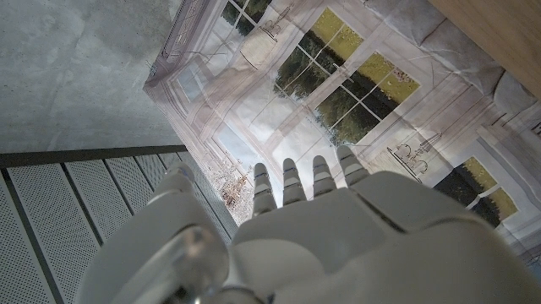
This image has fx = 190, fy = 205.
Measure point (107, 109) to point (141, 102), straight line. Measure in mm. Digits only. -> 177
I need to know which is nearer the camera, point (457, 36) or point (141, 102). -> point (457, 36)
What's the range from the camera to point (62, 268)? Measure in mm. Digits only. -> 825
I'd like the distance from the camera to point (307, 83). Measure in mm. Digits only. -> 585
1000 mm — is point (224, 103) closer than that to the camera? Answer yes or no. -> Yes
